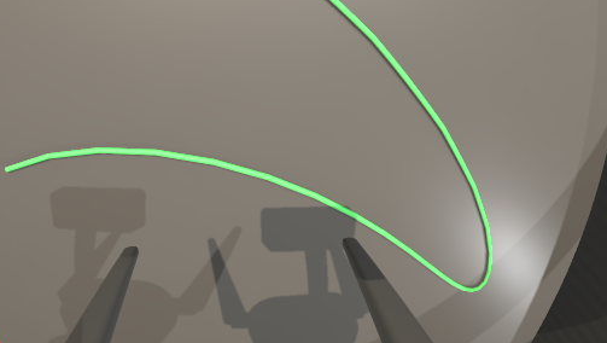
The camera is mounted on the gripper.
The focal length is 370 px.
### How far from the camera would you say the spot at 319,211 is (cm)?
26.7

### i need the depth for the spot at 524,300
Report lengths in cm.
37.1

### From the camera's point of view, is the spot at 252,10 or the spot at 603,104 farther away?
spot at 603,104

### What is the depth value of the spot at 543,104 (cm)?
26.2

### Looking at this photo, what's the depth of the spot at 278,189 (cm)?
25.4

